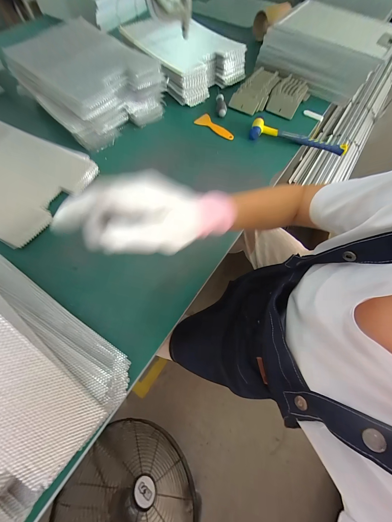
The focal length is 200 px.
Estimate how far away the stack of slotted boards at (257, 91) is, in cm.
62.7
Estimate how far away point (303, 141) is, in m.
0.545
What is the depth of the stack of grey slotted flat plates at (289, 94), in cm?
61.9
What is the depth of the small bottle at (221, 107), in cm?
60.2
